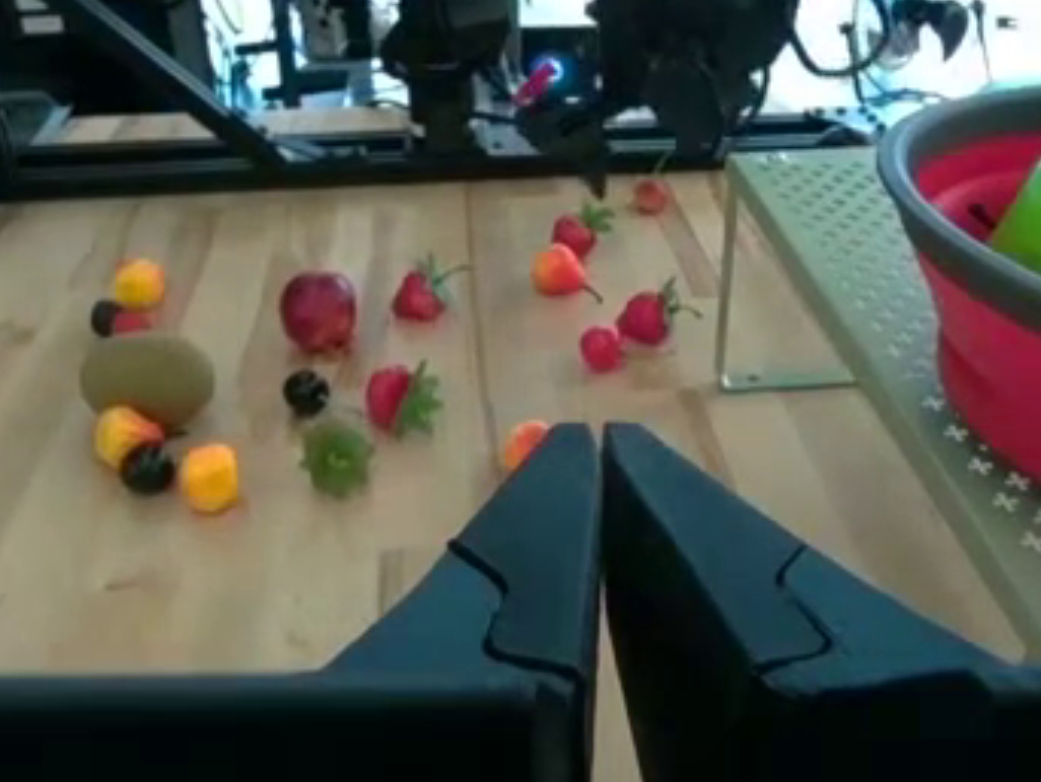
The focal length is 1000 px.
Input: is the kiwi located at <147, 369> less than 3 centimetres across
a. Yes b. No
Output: b
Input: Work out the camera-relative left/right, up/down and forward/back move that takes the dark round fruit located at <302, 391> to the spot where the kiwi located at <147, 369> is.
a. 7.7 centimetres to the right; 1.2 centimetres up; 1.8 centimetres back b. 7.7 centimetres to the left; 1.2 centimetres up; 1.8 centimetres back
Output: b
